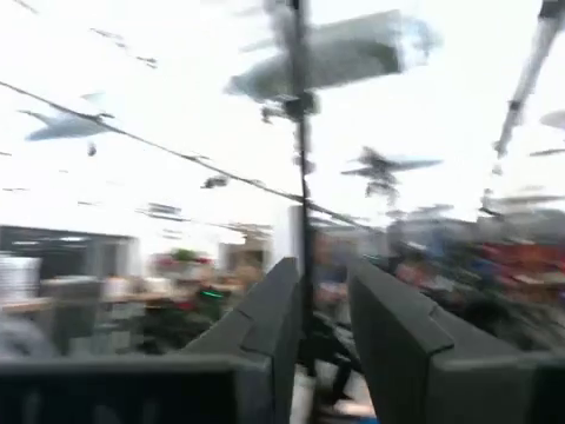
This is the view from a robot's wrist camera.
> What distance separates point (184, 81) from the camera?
323 centimeters
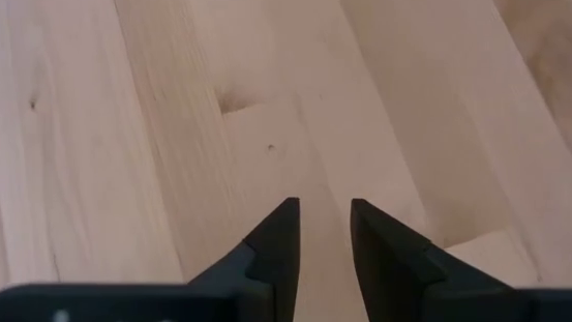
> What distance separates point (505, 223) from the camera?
19 centimeters
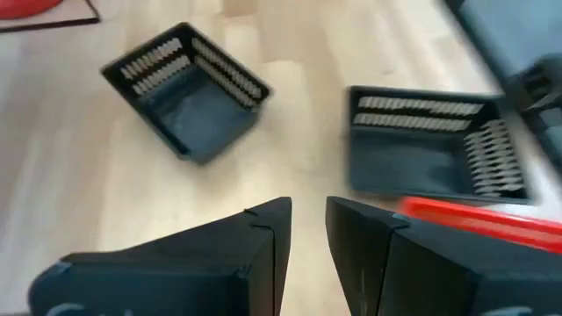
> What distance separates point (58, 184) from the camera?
32 centimeters
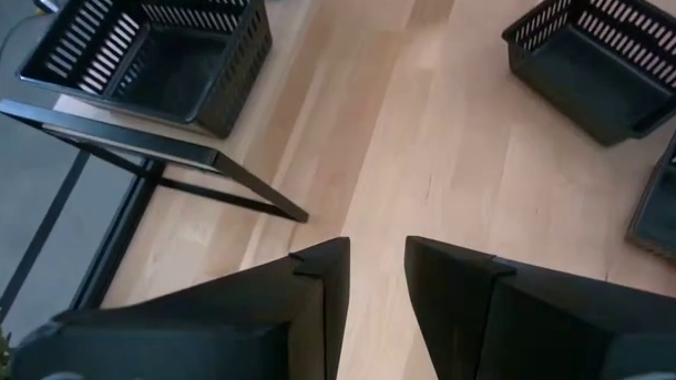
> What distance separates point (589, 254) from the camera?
33 centimeters
